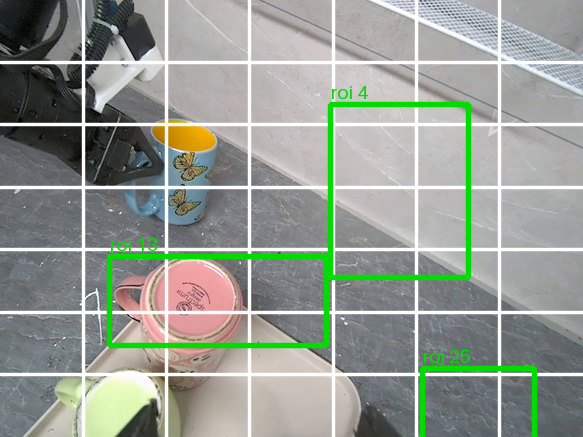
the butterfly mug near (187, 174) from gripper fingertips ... 33.6 centimetres
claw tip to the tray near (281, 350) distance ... 28.1 centimetres
